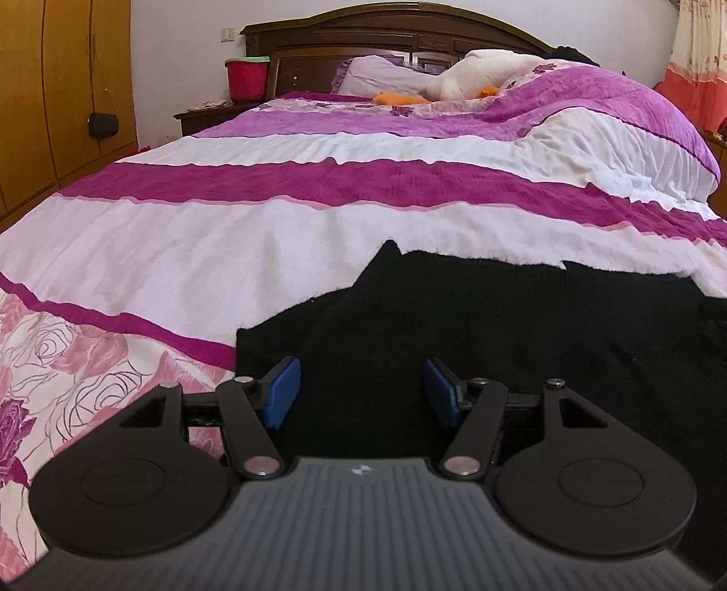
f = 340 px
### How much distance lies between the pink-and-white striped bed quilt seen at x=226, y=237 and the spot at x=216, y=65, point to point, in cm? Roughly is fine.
roughly 207 cm

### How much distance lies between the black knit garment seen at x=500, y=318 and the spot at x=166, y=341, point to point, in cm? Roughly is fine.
roughly 19 cm

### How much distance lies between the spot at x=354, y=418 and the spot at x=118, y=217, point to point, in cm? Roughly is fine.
roughly 37 cm

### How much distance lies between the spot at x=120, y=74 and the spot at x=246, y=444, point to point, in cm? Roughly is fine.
roughly 258 cm

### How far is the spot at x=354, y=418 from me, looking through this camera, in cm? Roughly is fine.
Its depth is about 13 cm.

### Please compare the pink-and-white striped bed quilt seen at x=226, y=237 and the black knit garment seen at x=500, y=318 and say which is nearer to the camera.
The black knit garment is closer to the camera.

